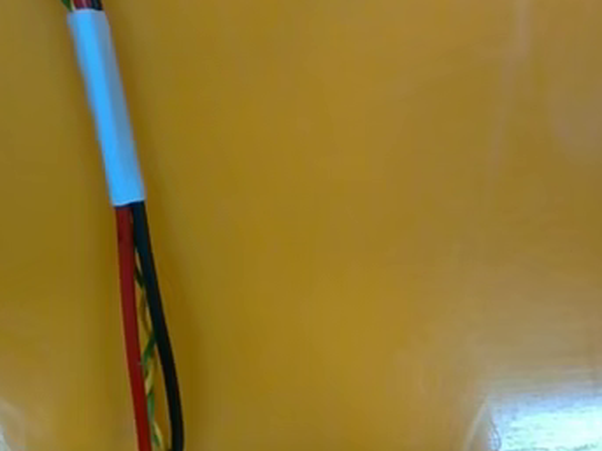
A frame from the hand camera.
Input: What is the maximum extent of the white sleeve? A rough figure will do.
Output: 25 millimeters.
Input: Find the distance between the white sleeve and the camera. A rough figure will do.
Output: 87 millimeters.
